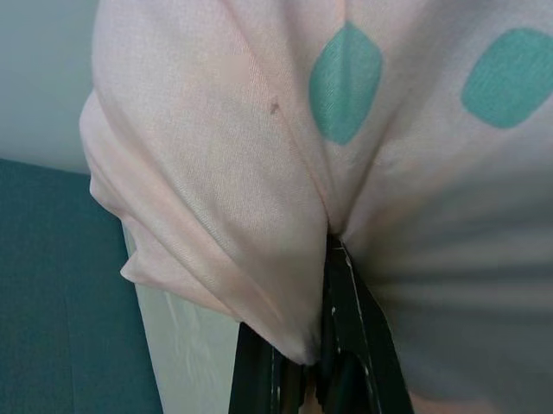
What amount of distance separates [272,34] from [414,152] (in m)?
0.036

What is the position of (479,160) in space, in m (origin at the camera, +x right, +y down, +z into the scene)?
(0.037, -0.008, 0.066)

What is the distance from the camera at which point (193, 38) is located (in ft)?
0.219

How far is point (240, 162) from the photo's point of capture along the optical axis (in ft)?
0.213

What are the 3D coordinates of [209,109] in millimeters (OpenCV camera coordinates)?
(-13, -18, 65)

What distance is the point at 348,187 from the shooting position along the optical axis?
76 mm

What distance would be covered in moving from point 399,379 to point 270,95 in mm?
56

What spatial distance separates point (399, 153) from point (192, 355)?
0.447 m

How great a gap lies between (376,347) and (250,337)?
2.3 centimetres

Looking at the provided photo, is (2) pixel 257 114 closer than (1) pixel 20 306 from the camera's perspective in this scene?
Yes

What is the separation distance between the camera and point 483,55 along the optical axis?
6.0 centimetres

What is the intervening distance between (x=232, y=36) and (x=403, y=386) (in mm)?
70

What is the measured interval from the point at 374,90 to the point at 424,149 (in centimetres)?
1.5

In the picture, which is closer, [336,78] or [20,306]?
[336,78]

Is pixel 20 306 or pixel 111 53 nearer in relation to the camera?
pixel 111 53

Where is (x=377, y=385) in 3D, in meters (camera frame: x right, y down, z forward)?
(0.016, 0.031, 0.060)

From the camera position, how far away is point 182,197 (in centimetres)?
6.5

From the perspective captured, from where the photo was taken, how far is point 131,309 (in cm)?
55.5

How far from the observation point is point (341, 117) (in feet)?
0.226

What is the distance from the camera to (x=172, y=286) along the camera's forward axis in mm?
88

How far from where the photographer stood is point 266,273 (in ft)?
0.214
